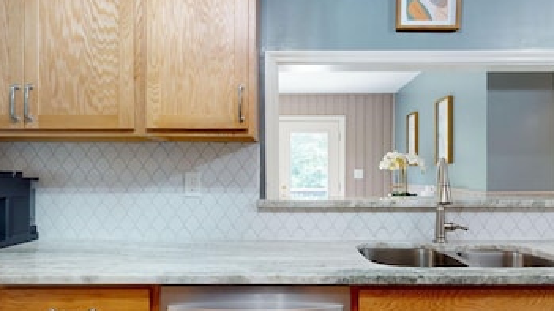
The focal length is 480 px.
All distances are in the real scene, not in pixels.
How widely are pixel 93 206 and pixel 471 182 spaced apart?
260 cm

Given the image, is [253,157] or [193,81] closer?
[193,81]

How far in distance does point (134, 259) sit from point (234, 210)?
0.60m

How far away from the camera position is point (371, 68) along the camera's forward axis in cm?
225

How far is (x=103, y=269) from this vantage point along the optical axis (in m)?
1.52

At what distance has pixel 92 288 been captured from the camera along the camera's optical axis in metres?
1.47

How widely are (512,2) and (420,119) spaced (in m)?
3.42

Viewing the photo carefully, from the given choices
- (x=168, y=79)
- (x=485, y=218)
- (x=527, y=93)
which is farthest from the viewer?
(x=527, y=93)

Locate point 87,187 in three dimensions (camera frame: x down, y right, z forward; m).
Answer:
(0.15, -0.86, 2.22)

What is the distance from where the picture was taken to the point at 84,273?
1.47 m

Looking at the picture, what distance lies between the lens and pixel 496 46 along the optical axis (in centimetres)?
218

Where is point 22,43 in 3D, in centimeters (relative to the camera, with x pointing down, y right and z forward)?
(-41, -94, 185)

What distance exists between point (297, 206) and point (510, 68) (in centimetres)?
118

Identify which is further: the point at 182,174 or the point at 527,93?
the point at 527,93

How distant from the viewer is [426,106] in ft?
17.2

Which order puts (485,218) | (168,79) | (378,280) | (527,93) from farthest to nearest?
(527,93) > (485,218) > (168,79) > (378,280)

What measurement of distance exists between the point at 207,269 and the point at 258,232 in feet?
2.26

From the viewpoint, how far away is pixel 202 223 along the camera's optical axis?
2200 mm

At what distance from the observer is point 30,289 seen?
4.83ft

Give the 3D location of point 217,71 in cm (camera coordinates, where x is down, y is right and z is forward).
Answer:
(-31, -22, 183)

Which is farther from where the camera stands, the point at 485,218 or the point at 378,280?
the point at 485,218

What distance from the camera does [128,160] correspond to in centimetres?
222

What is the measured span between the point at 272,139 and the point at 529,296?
121 centimetres
